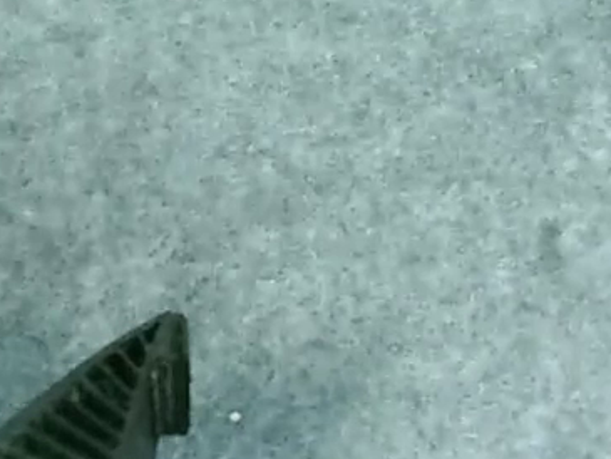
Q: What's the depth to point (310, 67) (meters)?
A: 0.175 meters
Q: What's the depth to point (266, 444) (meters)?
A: 0.152 meters
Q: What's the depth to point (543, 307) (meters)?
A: 0.173 meters
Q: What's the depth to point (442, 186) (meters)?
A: 0.175 meters
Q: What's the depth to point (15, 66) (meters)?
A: 0.160 meters
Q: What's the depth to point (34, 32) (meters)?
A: 0.164 meters
